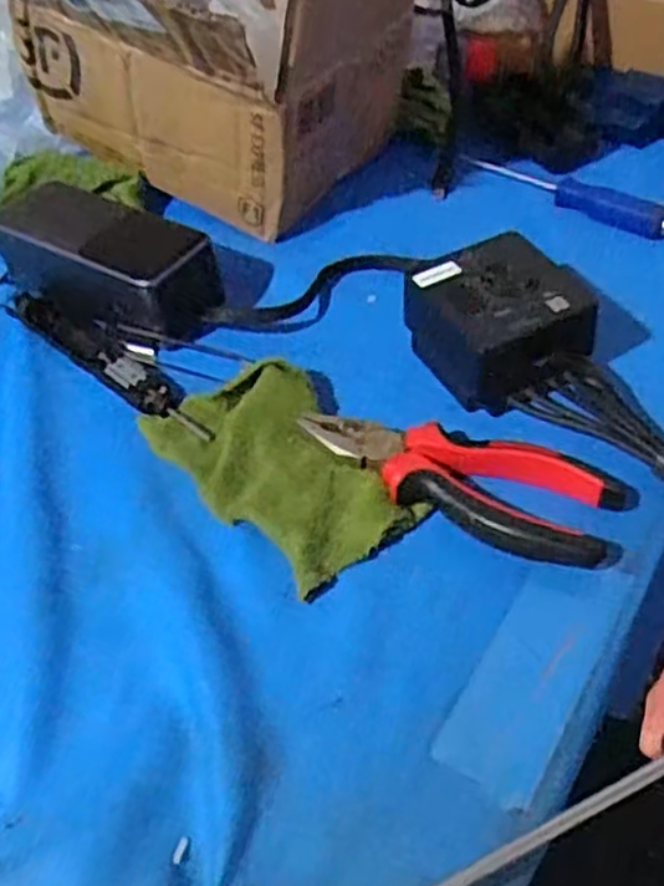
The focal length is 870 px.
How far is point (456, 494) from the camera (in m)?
0.401
